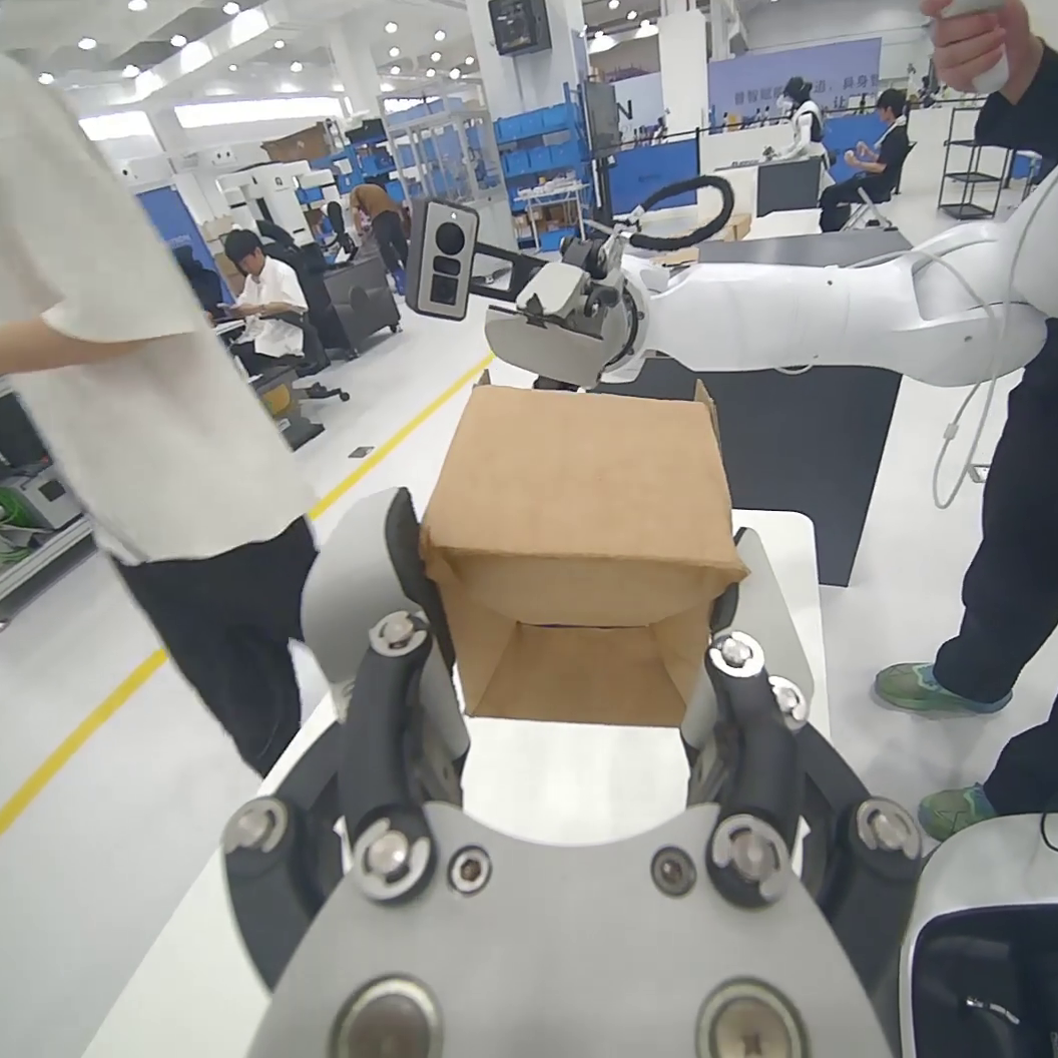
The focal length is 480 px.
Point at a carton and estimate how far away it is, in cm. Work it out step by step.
Pixel: (577, 549)
Endpoints: (421, 552), (739, 559)
Size in pixels = √((739 - 421)² + (559 - 552)²) = 318 px
Physical size ≈ 7.2 cm
Distance from the camera = focal length · physical size / size in pixels = 480 · 7.2 / 318 = 10.9 cm
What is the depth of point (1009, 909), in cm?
57.4
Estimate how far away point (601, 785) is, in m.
0.473
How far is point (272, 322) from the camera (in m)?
2.787
